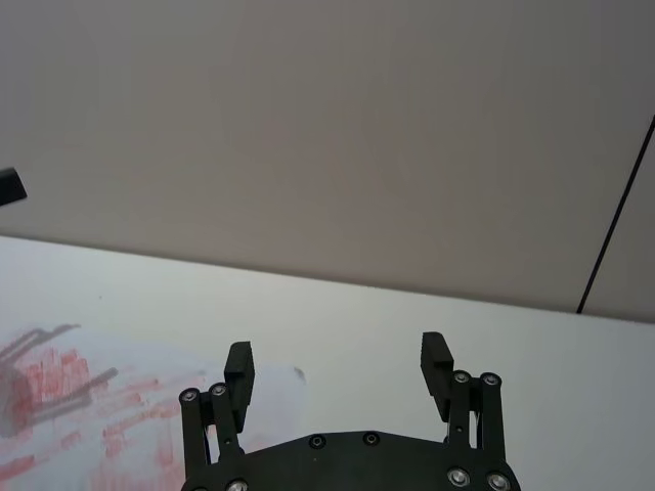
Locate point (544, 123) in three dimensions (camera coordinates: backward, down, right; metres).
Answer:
(-0.343, -0.105, 0.188)

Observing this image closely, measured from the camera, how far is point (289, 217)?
17.92 inches

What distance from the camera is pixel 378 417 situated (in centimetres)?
32.0

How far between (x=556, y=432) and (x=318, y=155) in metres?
0.32

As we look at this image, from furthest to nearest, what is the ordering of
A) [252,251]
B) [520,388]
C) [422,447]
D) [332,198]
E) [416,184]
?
[252,251] > [332,198] > [416,184] > [520,388] > [422,447]

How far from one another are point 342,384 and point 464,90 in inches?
10.84

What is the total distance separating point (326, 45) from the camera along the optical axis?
352 mm

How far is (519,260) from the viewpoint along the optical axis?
41.7 centimetres

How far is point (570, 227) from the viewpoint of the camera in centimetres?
38.6

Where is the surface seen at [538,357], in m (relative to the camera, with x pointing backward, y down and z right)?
(-0.379, 0.106, 0.201)

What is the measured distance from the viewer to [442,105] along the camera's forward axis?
35.6 centimetres

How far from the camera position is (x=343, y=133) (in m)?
0.39

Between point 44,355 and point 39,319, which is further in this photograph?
point 39,319

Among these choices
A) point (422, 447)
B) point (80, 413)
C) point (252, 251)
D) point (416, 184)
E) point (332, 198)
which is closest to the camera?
point (422, 447)

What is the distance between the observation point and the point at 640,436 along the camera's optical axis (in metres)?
0.30

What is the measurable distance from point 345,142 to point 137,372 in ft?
0.94

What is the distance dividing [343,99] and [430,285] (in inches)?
8.89

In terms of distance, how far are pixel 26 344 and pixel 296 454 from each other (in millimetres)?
391

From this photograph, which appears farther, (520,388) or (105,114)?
(105,114)

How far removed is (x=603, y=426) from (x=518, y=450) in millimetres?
79

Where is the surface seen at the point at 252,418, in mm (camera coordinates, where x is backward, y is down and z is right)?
(-316, 137, -58)

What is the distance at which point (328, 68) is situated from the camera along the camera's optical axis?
361mm

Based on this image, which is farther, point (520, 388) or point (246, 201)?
point (246, 201)
